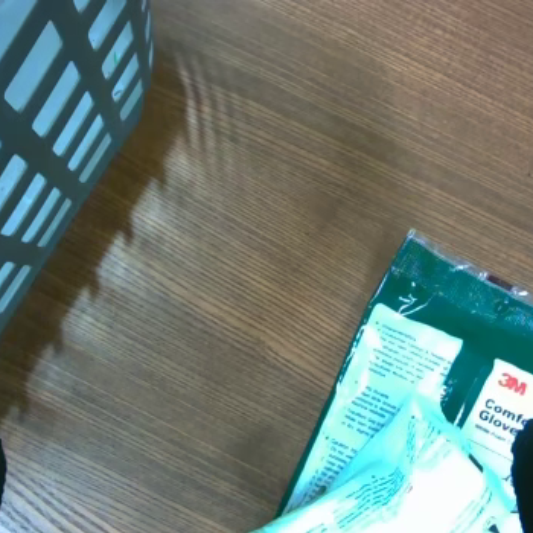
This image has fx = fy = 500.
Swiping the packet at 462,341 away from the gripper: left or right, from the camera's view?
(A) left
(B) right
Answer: B
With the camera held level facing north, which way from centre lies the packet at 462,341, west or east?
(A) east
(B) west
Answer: A
